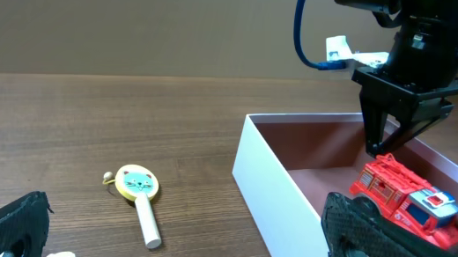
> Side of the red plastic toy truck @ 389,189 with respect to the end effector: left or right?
right
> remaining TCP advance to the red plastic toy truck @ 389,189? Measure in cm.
15.3 centimeters
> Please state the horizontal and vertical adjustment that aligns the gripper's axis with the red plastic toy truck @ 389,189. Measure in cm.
right: 20.8 centimeters, down: 13.4 centimeters
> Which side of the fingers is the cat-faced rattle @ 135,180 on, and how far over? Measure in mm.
left: 58 millimeters
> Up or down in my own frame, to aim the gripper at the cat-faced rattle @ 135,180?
down
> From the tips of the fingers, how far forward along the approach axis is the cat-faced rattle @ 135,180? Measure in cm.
17.5 centimeters
